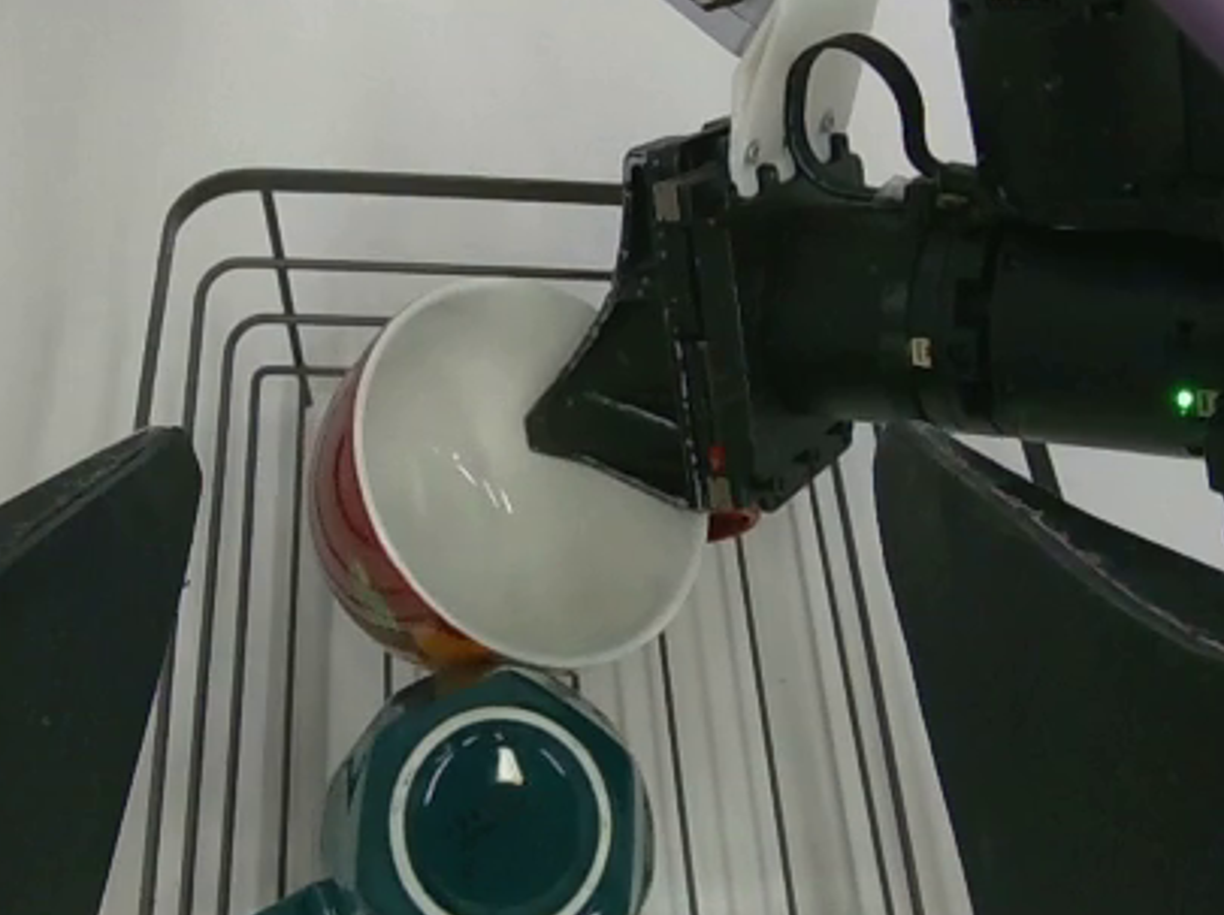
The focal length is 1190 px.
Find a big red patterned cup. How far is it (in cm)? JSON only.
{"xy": [469, 551], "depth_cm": 34.9}
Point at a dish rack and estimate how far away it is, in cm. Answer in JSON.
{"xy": [766, 738], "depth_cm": 39.4}
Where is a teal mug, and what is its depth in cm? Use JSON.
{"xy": [485, 831], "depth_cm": 24.5}
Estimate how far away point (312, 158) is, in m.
0.49
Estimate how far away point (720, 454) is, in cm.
30.1
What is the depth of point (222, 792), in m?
0.36
